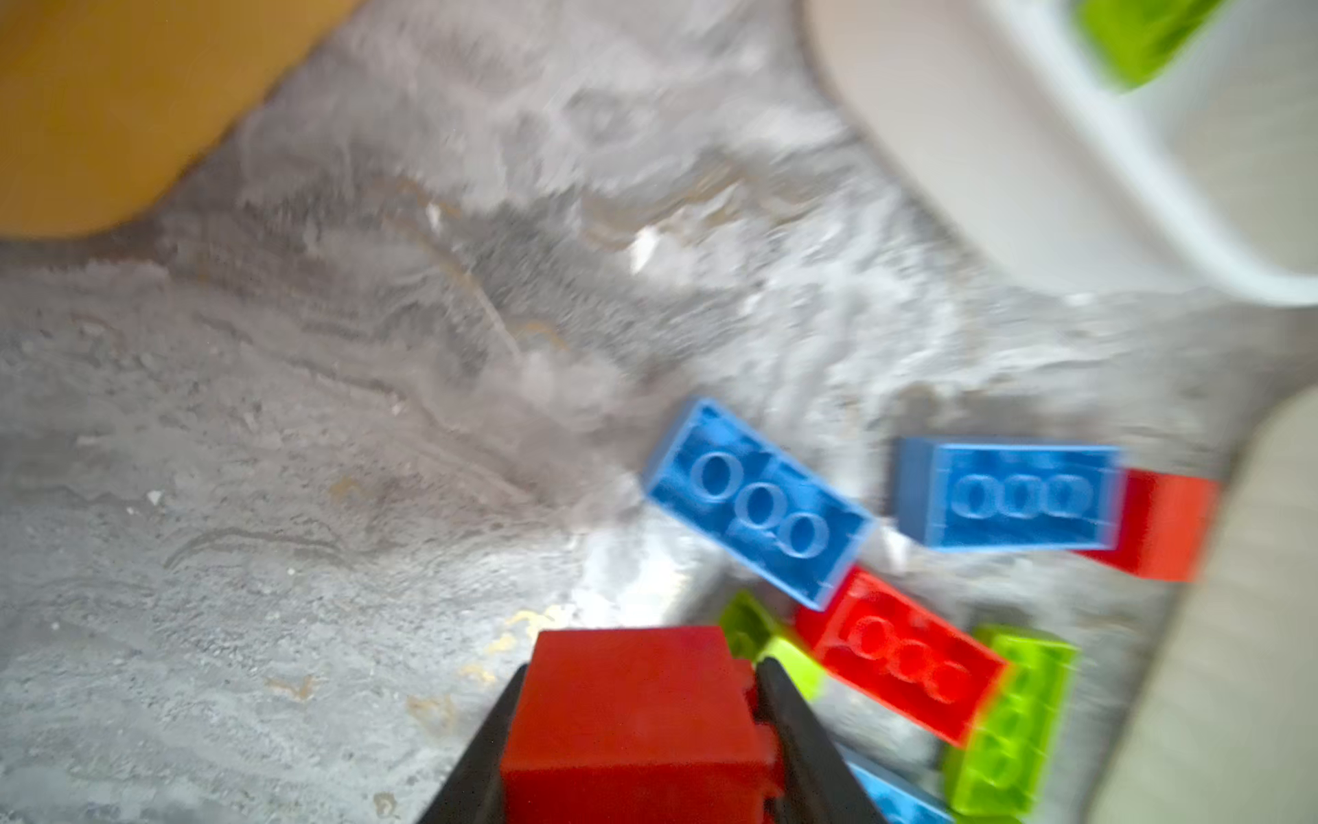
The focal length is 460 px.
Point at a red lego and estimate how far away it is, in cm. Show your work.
Location: (876, 639)
Opposite edges: (869, 696), (924, 609)
Apparent span = sqrt((924 - 869)^2 + (696 - 609)^2) = 103 px
True span: about 3.2 cm
Depth = focal length * true span / apparent span = 460 * 3.2 / 103 = 14.3 cm
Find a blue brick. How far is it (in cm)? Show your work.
Location: (721, 476)
Opposite edges: (664, 438), (850, 566)
Apparent span = sqrt((850 - 664)^2 + (566 - 438)^2) = 226 px
True span: about 6.8 cm
Depth = focal length * true span / apparent span = 460 * 6.8 / 226 = 13.8 cm
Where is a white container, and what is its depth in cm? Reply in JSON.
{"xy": [1155, 190], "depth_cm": 9.2}
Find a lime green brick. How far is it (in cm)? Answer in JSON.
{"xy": [995, 770], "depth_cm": 17.2}
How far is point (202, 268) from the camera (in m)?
0.129
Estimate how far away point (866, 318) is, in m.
0.156
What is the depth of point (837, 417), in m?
0.159
